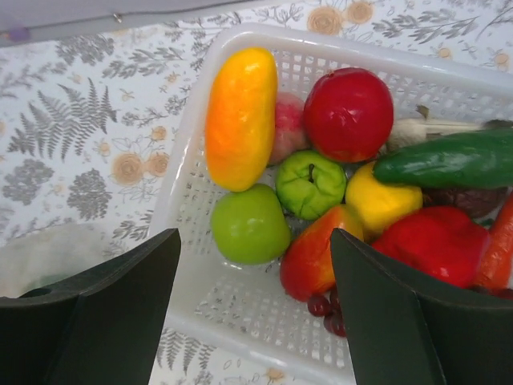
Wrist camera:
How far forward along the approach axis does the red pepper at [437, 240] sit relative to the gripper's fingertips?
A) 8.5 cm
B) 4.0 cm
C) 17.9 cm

B

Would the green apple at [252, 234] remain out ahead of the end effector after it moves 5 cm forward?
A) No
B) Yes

B

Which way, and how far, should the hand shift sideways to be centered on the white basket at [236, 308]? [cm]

Left: 1.7 cm

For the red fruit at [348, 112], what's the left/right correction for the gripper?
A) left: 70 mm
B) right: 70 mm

B

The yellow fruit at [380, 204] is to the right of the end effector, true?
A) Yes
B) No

A

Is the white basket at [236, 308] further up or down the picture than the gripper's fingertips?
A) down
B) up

A

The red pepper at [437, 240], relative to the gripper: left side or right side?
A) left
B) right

B

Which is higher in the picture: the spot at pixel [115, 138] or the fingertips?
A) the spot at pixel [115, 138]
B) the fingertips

A

